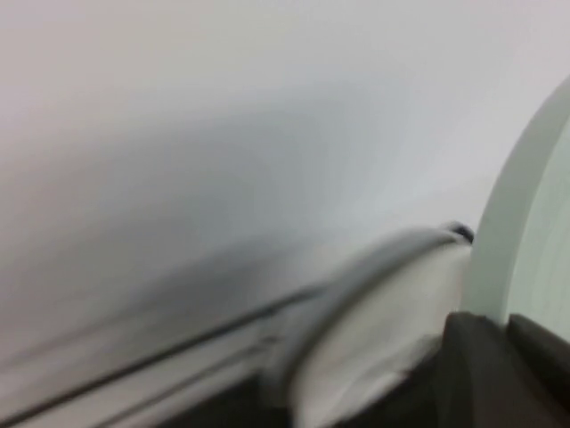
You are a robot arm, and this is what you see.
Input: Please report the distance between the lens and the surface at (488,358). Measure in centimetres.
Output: 9.2
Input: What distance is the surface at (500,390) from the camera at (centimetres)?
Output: 8.4
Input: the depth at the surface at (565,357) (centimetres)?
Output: 9.4
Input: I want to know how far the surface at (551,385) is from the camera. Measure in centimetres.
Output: 9.1
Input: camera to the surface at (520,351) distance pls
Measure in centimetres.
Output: 10.0
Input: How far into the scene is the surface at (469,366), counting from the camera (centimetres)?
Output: 9.2
